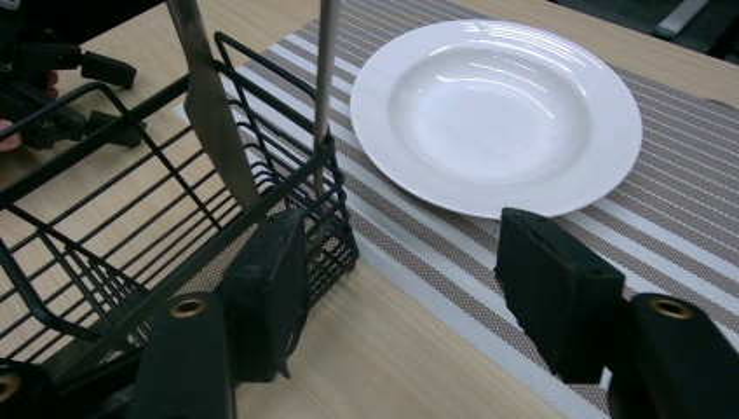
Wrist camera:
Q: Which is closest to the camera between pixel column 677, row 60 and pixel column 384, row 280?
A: Pixel column 384, row 280
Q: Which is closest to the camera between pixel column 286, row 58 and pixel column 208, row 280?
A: Pixel column 208, row 280
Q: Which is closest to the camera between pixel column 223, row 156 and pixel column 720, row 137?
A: Pixel column 223, row 156
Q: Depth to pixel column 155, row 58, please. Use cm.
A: Approx. 39.2 centimetres
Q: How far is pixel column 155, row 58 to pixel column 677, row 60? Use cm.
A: Approx. 51.4 centimetres
